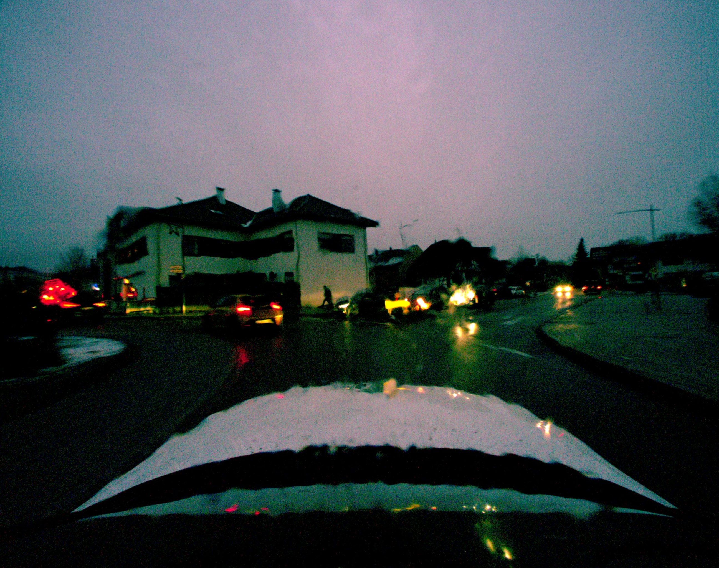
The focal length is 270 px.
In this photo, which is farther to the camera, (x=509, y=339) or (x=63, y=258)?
(x=63, y=258)

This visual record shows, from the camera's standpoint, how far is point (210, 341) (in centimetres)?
782

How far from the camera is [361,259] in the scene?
25.6 m

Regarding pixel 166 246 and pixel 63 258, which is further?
pixel 63 258

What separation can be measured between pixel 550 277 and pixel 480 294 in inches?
3006

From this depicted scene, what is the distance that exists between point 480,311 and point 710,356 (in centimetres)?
1169

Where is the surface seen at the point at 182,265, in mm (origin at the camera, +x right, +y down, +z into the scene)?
(-13301, -1198, 19682)

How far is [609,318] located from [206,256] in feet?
91.0

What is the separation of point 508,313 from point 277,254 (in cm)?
1834

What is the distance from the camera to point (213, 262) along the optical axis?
79.4 feet

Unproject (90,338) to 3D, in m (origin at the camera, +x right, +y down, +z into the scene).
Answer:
(-8.37, 1.69, 8.20)

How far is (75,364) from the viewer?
4.88 m

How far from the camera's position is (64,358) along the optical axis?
16.0ft

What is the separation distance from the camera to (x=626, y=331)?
8079 mm

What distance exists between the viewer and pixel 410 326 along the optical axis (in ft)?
35.8

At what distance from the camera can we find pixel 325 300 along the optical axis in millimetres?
21950

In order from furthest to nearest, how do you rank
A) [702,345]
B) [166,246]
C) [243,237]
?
[243,237], [166,246], [702,345]

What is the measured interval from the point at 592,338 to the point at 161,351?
1089 cm

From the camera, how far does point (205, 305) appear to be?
63.8 ft

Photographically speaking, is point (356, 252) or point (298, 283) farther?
point (356, 252)

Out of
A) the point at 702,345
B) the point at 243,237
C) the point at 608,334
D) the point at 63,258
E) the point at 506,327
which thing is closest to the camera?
the point at 702,345

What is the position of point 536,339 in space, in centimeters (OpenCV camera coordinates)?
(505, 165, 792)

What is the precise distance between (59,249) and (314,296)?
103ft
